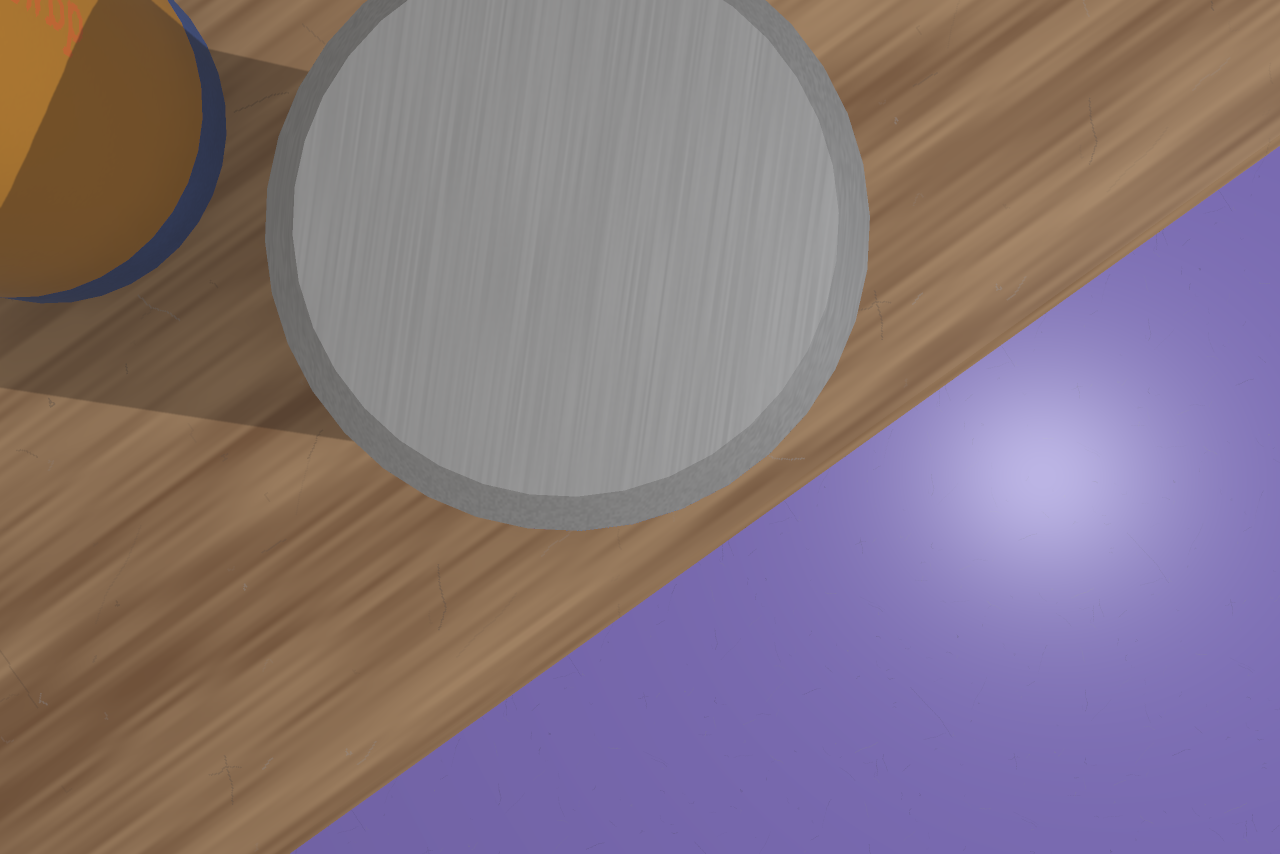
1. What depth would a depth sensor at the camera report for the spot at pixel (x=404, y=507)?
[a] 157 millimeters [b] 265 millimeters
b
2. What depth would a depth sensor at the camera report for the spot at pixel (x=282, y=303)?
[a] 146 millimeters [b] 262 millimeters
a
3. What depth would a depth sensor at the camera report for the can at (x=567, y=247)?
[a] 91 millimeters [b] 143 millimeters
b
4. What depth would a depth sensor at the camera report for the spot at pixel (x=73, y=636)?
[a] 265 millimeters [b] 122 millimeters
a
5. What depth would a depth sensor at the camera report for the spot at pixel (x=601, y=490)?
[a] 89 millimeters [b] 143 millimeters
b
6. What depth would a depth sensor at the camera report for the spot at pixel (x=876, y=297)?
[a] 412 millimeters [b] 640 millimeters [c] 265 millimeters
c
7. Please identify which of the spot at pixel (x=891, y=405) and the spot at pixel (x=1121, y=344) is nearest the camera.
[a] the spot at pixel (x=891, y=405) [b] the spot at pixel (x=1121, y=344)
a
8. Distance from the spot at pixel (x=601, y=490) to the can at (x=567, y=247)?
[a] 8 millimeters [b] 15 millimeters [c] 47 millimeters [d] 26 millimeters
d
